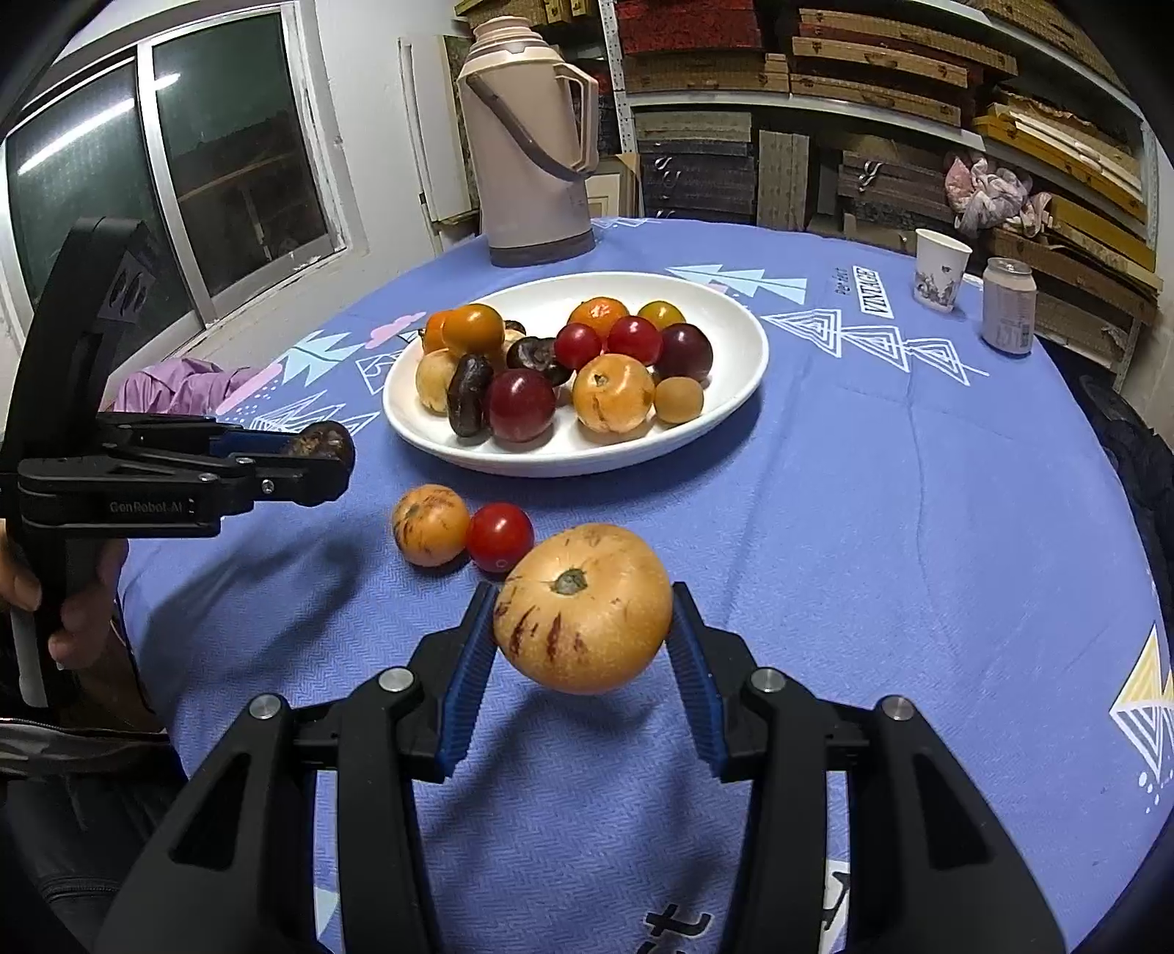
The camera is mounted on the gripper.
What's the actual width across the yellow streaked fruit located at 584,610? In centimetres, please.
4.4 centimetres
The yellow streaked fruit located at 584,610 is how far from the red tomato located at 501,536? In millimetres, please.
93 millimetres
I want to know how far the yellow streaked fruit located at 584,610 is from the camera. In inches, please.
3.9 inches
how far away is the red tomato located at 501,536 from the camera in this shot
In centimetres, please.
18.5 centimetres
